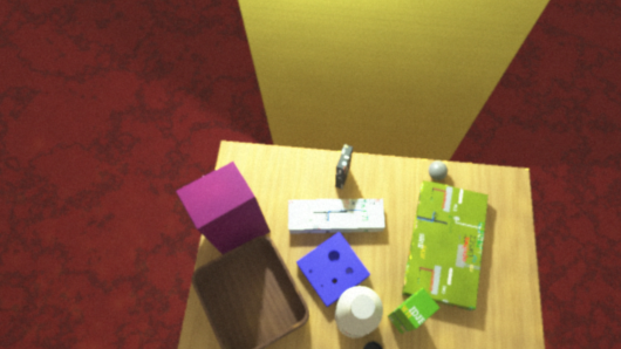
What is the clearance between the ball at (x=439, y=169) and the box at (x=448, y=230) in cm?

1.0

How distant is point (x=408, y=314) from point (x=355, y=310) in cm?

7.7

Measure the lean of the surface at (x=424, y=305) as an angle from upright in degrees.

90

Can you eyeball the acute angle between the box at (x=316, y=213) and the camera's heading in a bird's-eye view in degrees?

86

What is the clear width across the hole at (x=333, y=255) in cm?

1.9

